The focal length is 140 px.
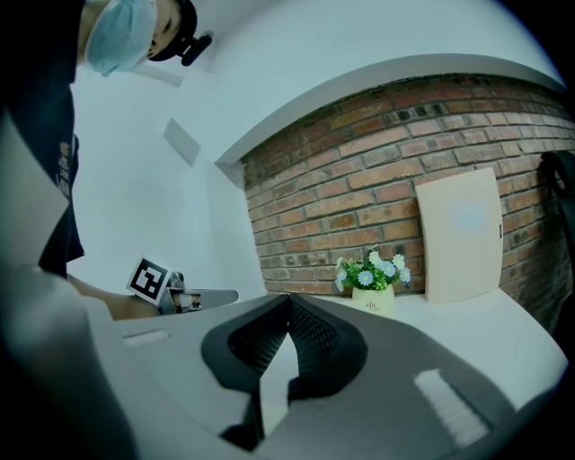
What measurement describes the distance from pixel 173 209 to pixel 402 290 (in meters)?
0.910

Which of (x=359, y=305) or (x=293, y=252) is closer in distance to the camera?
(x=359, y=305)

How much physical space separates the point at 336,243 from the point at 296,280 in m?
0.233

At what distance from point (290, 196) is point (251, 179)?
249 mm

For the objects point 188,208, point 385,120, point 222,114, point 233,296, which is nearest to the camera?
point 233,296

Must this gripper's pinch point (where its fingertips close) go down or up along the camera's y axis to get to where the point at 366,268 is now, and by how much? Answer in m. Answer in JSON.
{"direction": "down", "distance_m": 0.053}

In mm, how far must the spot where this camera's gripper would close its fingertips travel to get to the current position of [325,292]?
433

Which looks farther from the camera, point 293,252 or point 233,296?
point 293,252

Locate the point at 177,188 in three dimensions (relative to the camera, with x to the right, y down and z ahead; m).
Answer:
(-0.516, -0.187, 0.505)

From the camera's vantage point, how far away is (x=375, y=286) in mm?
288

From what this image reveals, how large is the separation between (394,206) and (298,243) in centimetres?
35.0

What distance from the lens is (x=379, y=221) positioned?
362mm

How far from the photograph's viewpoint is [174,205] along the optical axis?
0.488 m

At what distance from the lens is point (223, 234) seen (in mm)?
540

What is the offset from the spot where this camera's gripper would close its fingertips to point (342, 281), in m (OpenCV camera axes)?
(0.151, 0.091, 0.238)

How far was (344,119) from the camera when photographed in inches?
14.73

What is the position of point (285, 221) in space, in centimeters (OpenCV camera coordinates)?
(-1.9, -3.0, 54.4)

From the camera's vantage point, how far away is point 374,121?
32.7 centimetres

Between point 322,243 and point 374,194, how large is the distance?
0.760 ft

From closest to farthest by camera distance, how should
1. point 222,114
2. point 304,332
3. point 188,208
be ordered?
point 304,332
point 222,114
point 188,208

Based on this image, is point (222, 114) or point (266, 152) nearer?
point (222, 114)

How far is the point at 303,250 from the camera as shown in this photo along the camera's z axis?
1.674ft

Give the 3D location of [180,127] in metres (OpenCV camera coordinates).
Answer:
(-0.489, -0.454, 0.420)

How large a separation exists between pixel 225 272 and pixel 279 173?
18.30 inches

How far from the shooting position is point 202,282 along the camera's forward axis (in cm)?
51.2

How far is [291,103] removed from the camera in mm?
333

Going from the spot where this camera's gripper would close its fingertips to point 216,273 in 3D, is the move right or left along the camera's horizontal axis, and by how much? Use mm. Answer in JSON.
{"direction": "left", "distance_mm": 300}
